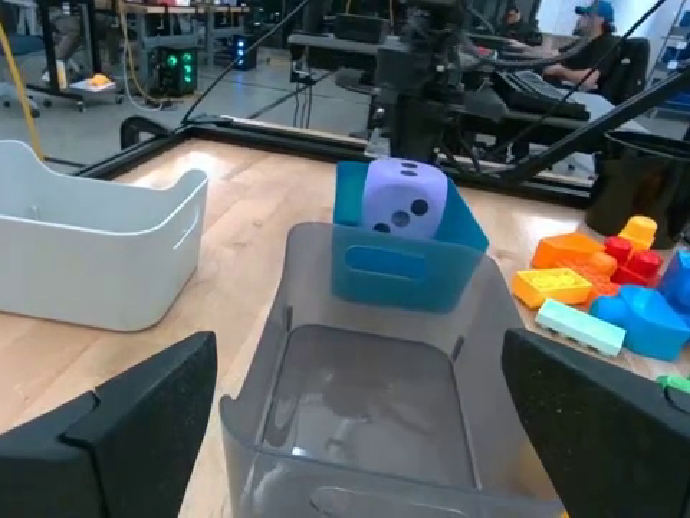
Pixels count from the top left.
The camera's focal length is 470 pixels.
distance from camera to point (x=25, y=30)? 338.2 centimetres
Quick one: depth of point (x=304, y=367)? 31.1 centimetres
dist point (x=197, y=301) to point (x=351, y=485)? 23.8 centimetres
Figure out whether point (x=197, y=301) or point (x=220, y=478) is nearer the camera. Point (x=220, y=478)
Give me the range from the camera to point (x=351, y=485). 15.9 centimetres
Which sits in front relative to the camera, point (x=345, y=182) or point (x=260, y=301)? Point (x=260, y=301)
Calculate the distance from point (x=345, y=182) to point (x=304, y=367). 23.0 centimetres
How far apart, point to point, are point (x=260, y=301) and point (x=25, y=30)? 422.7 centimetres
